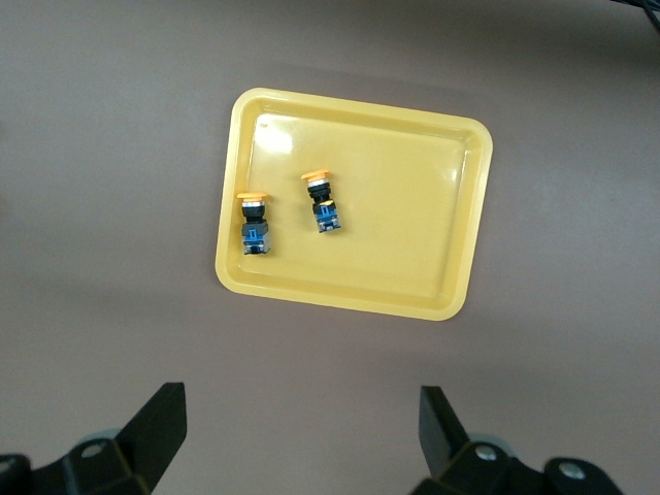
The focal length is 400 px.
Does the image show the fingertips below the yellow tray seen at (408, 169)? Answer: Yes.
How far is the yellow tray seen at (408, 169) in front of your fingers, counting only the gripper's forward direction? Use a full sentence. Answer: Along where the gripper points, the separation between its tips and the yellow tray is 38.9 centimeters.
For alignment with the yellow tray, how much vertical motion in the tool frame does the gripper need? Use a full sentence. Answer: According to the wrist camera, the yellow tray sits relative to the claw's center line at 12.2 centimeters up.
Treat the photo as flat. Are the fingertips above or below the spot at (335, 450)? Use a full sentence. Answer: The fingertips appear above the spot at (335, 450) in the photo.
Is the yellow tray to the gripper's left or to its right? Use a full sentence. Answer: With the gripper as reference, the yellow tray sits to the right.
